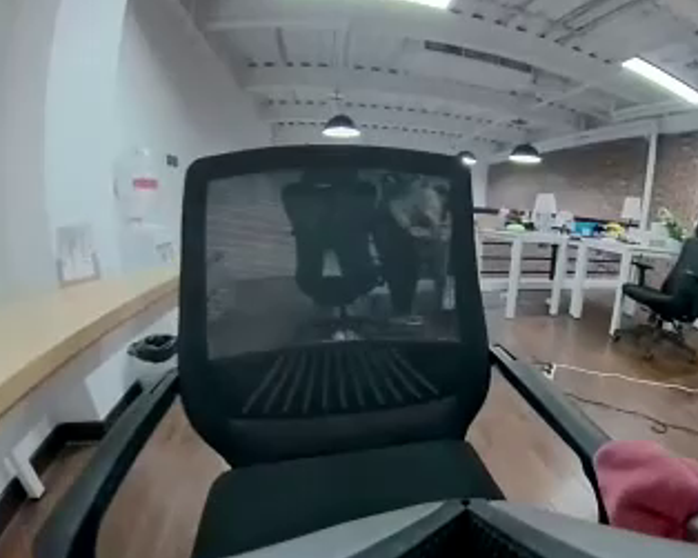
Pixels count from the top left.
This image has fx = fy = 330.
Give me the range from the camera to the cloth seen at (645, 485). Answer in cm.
10.7
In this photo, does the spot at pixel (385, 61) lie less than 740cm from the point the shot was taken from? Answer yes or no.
Yes.
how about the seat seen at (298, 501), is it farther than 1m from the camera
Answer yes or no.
No.
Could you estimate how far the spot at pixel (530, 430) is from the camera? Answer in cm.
116.6
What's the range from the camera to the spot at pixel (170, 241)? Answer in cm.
224.7
